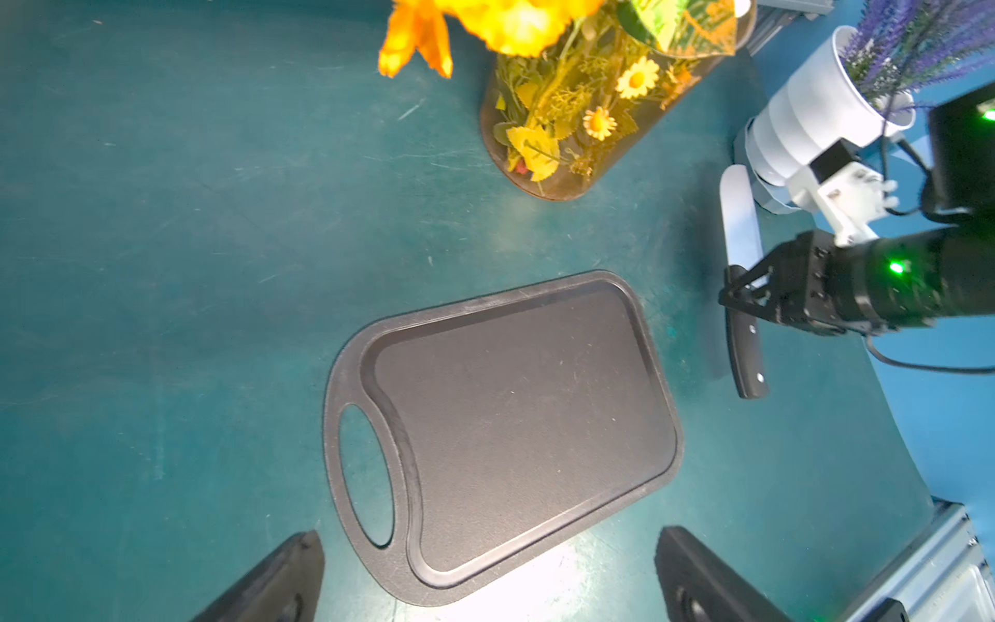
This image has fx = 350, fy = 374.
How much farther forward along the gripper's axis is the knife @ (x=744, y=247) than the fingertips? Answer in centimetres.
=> It's 31.4 centimetres.
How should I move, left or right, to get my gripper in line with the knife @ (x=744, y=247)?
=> Right, I think.
